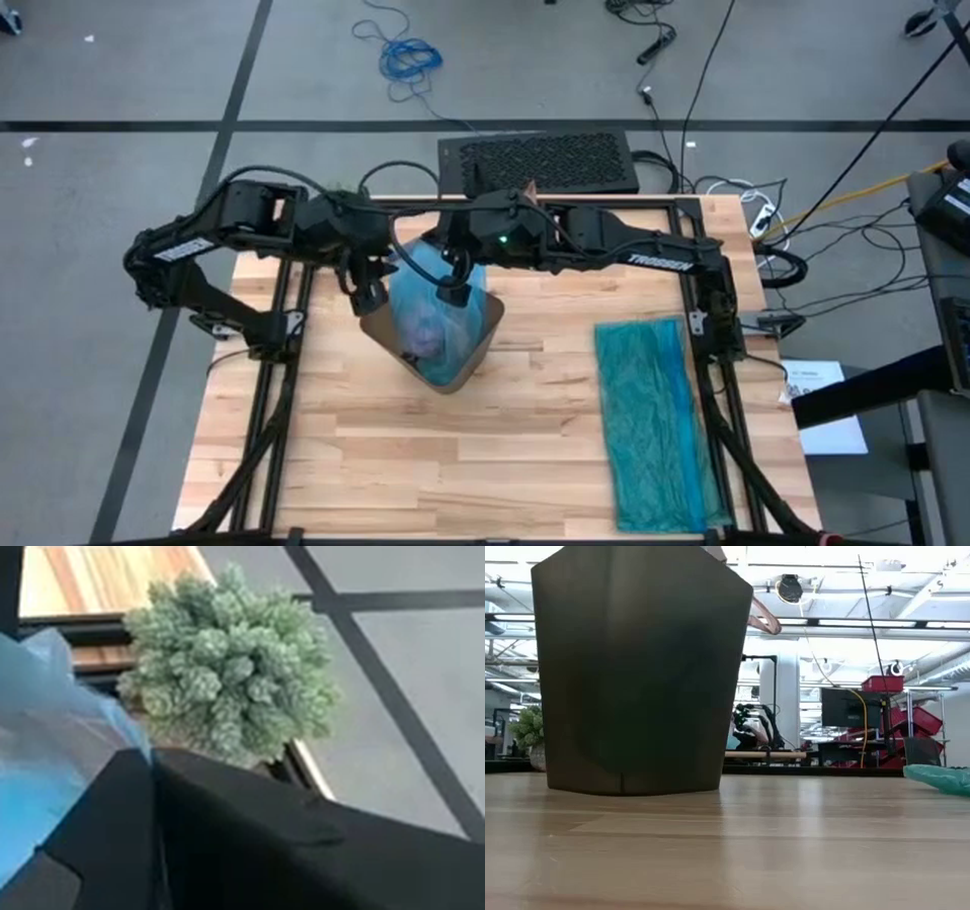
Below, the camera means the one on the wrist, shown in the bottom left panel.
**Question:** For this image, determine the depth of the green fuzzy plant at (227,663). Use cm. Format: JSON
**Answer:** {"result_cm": 52.7}

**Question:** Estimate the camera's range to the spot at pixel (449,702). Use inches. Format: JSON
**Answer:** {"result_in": 80.0}

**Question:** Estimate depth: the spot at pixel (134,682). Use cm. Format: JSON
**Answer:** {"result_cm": 54.5}

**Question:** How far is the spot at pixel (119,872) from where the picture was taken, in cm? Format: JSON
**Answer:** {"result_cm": 7.2}

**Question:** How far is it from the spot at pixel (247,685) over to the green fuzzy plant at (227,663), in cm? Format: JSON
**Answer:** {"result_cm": 2.0}

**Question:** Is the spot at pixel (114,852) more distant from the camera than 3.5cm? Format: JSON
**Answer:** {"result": true}

